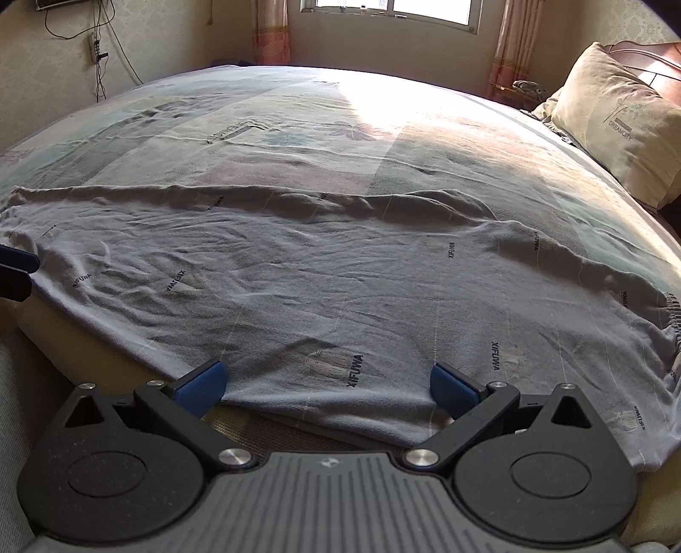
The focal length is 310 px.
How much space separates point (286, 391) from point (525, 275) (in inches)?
7.54

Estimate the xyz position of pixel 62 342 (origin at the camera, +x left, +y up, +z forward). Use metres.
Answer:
(0.169, -0.032, 0.146)

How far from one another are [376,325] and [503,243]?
14.2cm

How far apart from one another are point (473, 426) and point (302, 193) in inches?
8.52

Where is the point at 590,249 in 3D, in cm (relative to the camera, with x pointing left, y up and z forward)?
(-28.5, 4.6, 25.8)

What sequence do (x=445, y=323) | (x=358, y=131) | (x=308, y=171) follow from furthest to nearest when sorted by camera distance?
(x=358, y=131) → (x=308, y=171) → (x=445, y=323)

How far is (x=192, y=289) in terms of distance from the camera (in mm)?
180

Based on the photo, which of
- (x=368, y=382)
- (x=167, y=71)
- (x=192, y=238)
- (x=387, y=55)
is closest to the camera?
(x=368, y=382)

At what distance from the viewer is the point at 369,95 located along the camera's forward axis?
26.20 inches

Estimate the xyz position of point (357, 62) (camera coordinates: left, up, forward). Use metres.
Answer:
(-0.223, 1.833, 2.048)

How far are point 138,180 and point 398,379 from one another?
1.090 ft

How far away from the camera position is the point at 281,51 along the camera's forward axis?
2014 millimetres

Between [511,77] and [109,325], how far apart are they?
2.592 meters

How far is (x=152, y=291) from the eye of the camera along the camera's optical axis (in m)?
0.177

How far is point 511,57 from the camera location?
1515mm

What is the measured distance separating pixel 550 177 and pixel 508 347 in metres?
0.415

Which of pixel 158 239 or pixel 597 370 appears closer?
pixel 597 370

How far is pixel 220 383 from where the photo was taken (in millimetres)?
130

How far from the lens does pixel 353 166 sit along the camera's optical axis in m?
0.328

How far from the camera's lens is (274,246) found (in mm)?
209

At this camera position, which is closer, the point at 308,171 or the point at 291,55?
the point at 308,171

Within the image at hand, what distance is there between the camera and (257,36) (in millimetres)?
1957
